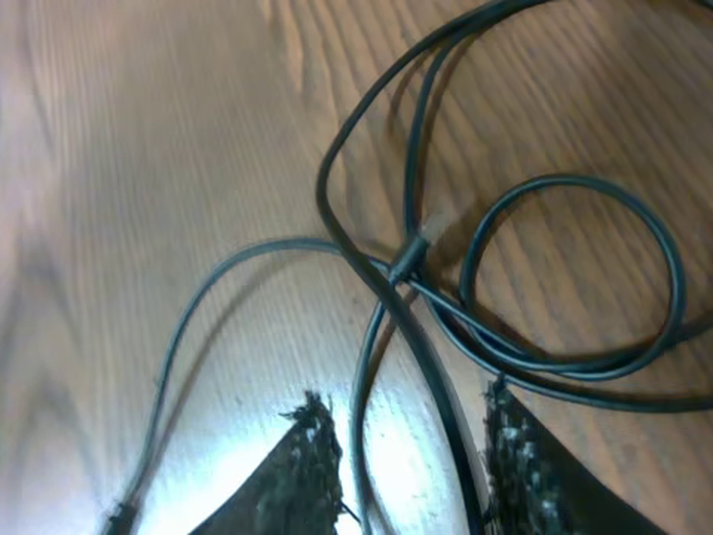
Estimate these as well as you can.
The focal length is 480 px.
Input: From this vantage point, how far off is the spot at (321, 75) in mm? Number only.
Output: 262
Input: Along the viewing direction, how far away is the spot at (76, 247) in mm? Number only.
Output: 318
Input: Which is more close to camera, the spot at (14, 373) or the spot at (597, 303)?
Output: spot at (597, 303)
